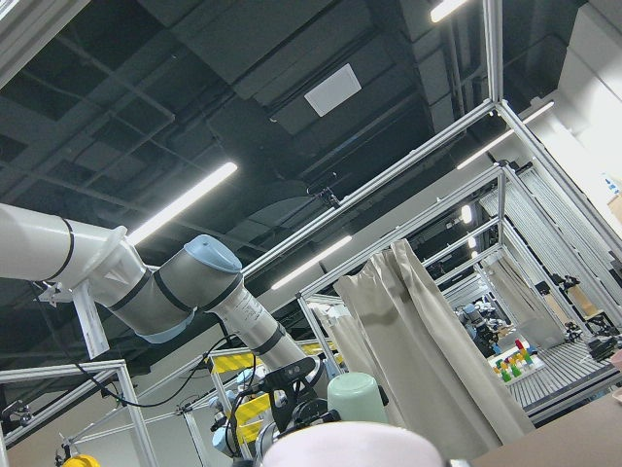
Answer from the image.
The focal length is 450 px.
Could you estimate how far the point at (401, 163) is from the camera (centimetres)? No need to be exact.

155 cm

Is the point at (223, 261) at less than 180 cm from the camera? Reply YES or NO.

YES

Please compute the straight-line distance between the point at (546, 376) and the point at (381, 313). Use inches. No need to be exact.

35 in

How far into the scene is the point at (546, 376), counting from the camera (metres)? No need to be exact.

2.19 m

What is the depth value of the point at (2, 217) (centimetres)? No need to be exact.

70 cm

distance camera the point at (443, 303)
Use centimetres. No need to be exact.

201 cm

